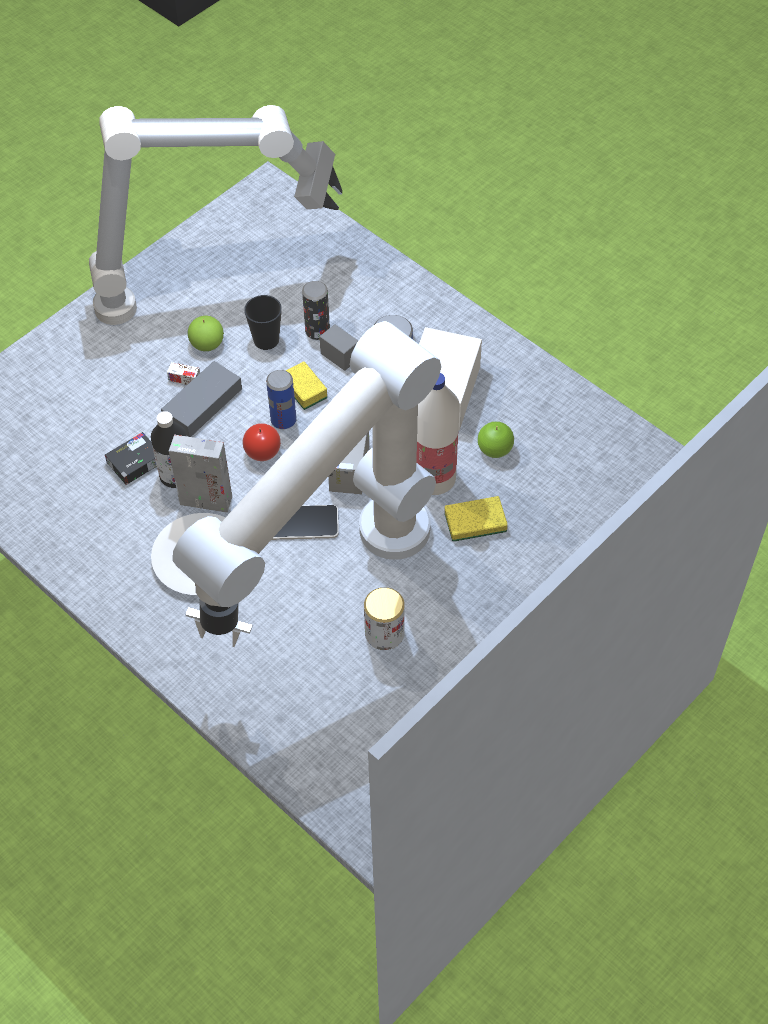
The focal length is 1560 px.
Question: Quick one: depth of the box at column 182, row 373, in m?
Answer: 3.23m

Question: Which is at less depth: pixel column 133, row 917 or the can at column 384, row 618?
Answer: The can at column 384, row 618

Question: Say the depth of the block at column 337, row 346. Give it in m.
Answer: 3.23m

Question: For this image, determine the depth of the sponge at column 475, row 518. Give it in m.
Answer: 3.03m

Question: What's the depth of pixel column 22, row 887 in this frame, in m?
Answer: 3.41m

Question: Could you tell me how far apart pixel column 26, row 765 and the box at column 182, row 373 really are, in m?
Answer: 1.02m

